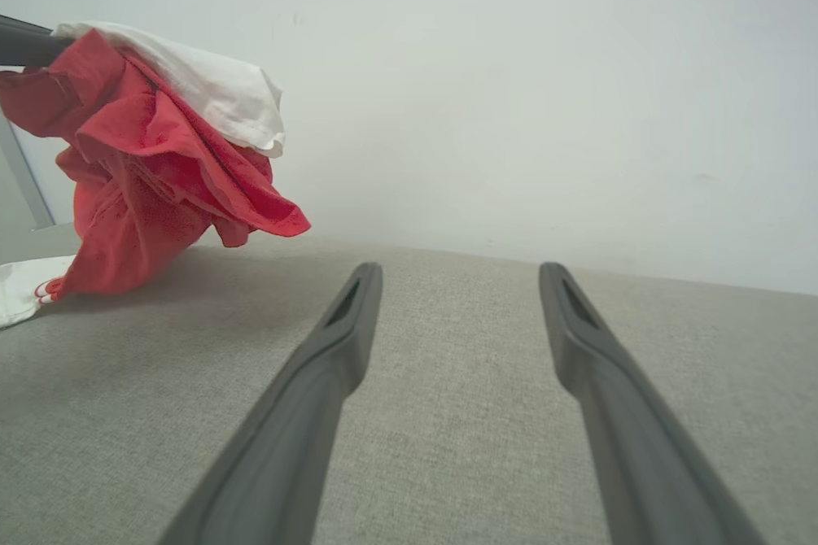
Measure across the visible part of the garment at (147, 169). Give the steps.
Real span ≈ 15.3 cm
Edges: (104, 38), (176, 255)
Apparent span = sqrt((176 - 104)^2 + (255 - 38)^2) = 229 px
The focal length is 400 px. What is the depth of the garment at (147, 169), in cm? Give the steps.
Distance = focal length * real span / apparent span = 400 * 15.3 / 229 = 26.7 cm
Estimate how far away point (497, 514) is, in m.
0.19
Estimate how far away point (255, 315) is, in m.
0.33
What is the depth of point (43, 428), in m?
0.23
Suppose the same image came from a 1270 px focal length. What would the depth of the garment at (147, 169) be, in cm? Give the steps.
Distance = focal length * real span / apparent span = 1270 * 15.3 / 229 = 84.9 cm
